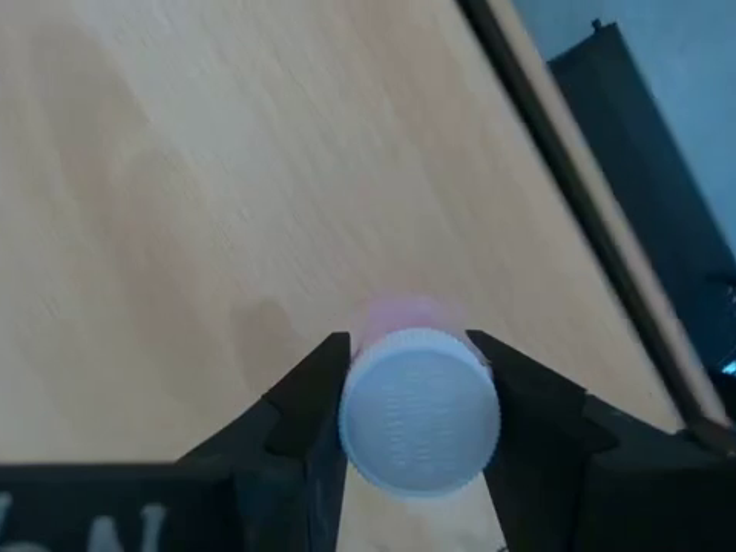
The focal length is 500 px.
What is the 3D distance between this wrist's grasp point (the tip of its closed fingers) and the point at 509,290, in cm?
6.3

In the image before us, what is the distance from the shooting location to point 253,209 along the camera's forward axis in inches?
5.74

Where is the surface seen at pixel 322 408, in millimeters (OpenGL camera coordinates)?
(-7, -19, -71)

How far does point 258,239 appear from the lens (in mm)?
147

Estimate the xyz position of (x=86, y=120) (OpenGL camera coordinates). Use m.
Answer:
(-0.080, 0.044, -0.137)

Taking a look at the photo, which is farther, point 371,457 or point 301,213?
point 301,213

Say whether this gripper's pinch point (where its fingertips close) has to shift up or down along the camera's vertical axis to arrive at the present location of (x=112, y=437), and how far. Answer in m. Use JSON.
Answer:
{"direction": "down", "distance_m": 0.032}

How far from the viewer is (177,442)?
0.152 metres

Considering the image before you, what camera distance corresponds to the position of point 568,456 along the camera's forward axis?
2.51 inches

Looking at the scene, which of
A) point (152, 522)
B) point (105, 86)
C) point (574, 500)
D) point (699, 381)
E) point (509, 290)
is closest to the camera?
point (152, 522)

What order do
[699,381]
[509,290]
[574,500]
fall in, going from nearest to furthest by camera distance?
1. [574,500]
2. [509,290]
3. [699,381]

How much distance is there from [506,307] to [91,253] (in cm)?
12.7

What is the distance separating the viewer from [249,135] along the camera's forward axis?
0.143m

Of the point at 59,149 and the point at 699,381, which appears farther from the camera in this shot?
the point at 699,381

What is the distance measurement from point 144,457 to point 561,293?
141 millimetres

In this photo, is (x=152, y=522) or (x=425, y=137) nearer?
(x=152, y=522)

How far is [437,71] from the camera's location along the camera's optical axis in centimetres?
14.7

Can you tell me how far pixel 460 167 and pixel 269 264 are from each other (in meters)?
0.065

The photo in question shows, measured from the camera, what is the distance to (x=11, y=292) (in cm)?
14.0

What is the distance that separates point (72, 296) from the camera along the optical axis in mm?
142

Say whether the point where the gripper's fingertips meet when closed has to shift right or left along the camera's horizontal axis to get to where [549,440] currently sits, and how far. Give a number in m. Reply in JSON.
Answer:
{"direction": "right", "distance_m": 0.017}

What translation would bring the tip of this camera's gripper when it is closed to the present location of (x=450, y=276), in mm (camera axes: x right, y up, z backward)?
(18, 17, -46)

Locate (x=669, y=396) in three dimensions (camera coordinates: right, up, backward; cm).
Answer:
(10.5, -4.2, -17.4)

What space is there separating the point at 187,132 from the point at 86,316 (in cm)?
6.2

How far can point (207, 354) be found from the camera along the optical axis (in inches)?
5.89

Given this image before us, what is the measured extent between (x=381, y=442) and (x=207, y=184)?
9.9 centimetres
